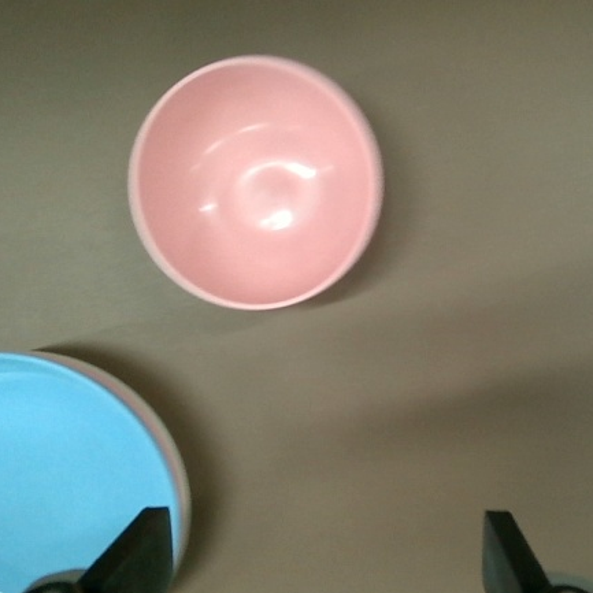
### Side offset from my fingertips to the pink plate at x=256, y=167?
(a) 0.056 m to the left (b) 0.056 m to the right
a

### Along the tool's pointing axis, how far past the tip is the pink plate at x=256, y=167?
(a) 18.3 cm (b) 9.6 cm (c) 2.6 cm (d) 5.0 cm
a

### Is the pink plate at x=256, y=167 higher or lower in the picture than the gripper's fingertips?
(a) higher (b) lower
a

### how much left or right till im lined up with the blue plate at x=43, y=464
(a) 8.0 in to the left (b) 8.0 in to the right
a

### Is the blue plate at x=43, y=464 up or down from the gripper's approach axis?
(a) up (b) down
b

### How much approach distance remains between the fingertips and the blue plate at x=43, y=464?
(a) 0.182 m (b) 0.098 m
a

